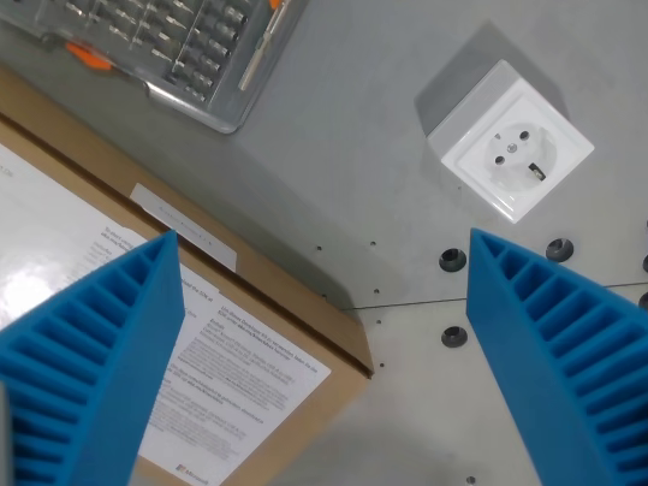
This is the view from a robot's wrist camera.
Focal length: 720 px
(1) What's the distance to the white socket at 510,146 from the camera position (m)?
Solution: Roughly 0.417m.
(2) How far are the brown cardboard box at 113,221 and the white socket at 510,146 from each other (m)?
Solution: 0.229m
(3) Could you estimate how far the brown cardboard box at 113,221 is from the camera (m)?
Solution: It's 0.407m away.
(4) How far is the point at 178,64 from where the picture was taken (m)?
Solution: It's roughly 0.413m from the lens.
